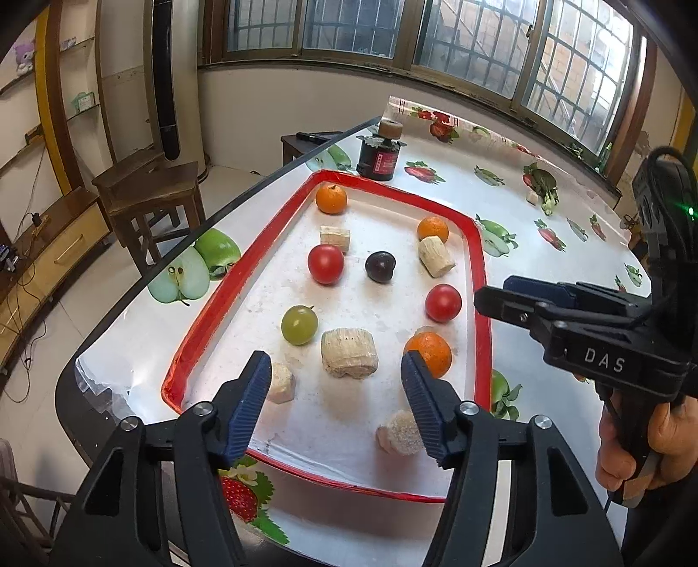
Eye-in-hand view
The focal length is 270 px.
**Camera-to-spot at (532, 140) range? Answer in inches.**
36.4 inches.

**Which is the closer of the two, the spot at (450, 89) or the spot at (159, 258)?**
The spot at (450, 89).

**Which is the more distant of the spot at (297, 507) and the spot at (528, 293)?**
The spot at (528, 293).

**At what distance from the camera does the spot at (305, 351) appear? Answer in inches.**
7.5 inches.

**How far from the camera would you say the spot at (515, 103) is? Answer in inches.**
35.2 inches.

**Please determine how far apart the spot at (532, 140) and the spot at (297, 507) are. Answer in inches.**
60.9 inches.

